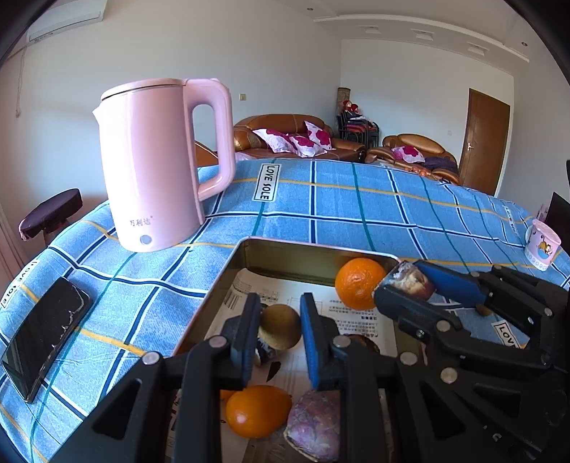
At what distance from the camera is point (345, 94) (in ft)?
12.217

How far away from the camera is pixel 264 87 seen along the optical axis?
2.477 m

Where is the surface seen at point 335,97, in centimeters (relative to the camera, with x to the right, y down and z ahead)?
(100.4, -267.3, 373.4)

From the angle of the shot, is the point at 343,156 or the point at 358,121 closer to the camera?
the point at 343,156

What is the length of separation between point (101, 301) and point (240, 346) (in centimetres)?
20.6

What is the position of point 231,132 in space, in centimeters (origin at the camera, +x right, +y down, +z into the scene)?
(-6.8, -12.8, 26.0)

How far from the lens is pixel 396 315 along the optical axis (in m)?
0.103

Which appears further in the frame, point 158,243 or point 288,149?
point 288,149

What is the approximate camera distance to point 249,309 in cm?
9.8

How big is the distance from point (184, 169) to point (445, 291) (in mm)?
292

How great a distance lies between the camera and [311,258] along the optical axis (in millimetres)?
202

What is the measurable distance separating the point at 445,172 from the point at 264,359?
3513 mm

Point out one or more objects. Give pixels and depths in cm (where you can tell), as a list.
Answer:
- black phone (44,331)
- small pink cup (541,244)
- purple fruit (314,423): 7.3 cm
- orange (355,284): 16.8 cm
- paper-lined tin tray (286,251): 20.4 cm
- pink kettle (159,166): 22.0 cm

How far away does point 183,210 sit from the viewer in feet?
0.868

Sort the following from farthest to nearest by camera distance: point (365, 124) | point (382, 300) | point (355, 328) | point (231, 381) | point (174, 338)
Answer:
point (365, 124), point (355, 328), point (174, 338), point (382, 300), point (231, 381)

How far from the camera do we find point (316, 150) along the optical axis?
8.058 ft

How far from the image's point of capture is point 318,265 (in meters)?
0.205

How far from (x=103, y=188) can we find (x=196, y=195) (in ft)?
6.457
